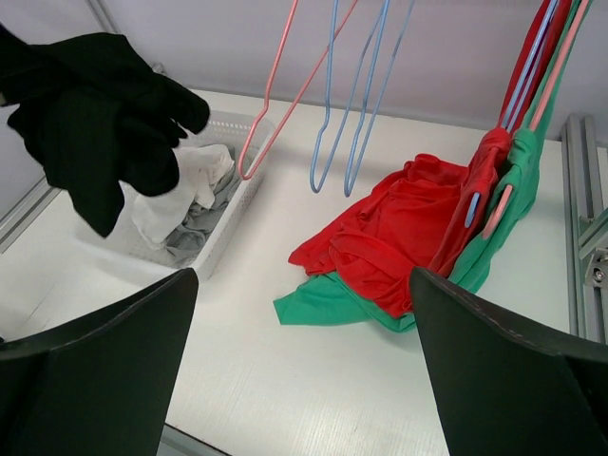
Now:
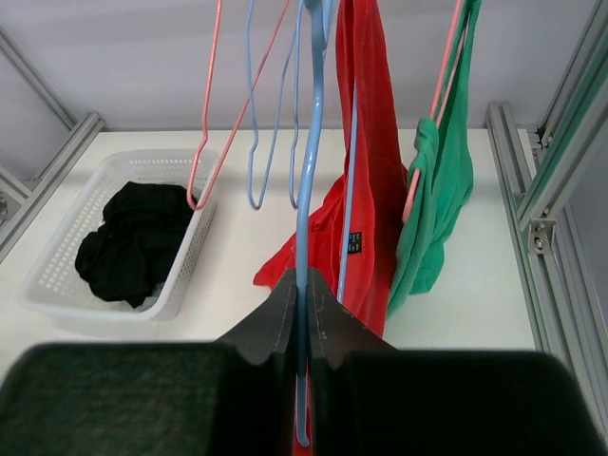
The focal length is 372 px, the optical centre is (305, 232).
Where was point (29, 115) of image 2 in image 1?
hidden
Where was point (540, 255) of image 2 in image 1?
[596, 287]
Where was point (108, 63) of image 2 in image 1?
[180, 16]
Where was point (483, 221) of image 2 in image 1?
[538, 240]
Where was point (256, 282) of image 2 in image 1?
[291, 260]
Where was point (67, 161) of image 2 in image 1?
hidden
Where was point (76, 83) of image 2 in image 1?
[146, 32]
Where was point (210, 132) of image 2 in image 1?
[270, 101]
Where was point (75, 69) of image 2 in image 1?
[148, 18]
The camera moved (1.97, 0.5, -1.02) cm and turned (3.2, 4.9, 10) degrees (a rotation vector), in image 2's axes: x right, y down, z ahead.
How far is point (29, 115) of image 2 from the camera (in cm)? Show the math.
In image 1: hidden, so can't triangulate
Depth ≈ 92.5 cm
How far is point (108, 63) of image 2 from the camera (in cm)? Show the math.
In image 1: (180, 16)
Lens distortion: small
With the camera's turn undone = (180, 16) rotated by (-3.2, -4.9, -10) degrees = (113, 63)
Parallax in x = 113 - 108 = 5 px, too small to triangulate
Depth ≈ 85.8 cm
